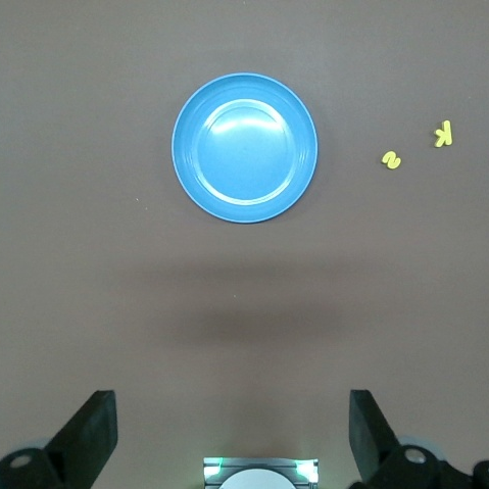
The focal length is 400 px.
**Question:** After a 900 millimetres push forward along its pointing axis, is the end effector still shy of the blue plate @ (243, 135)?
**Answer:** Nope.

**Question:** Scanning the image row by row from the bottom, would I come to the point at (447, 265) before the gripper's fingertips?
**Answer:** Nope.

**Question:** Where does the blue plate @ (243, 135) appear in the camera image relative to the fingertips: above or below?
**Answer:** Above.

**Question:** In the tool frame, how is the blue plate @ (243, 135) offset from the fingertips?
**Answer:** Left by 12 millimetres; up by 186 millimetres; forward by 400 millimetres.

